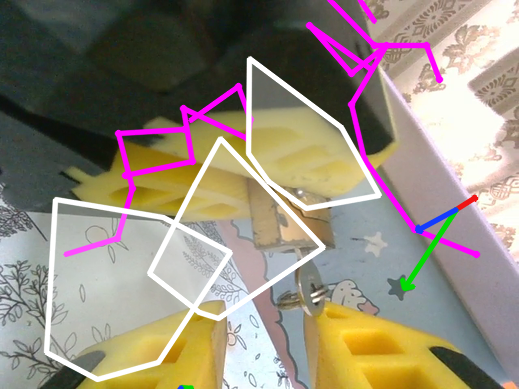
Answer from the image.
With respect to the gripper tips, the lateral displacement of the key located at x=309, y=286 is 1 centimeter right.
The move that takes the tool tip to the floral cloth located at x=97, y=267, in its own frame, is 6 centimeters left, 0 centimeters up and 2 centimeters forward.
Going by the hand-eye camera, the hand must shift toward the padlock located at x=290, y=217 up.
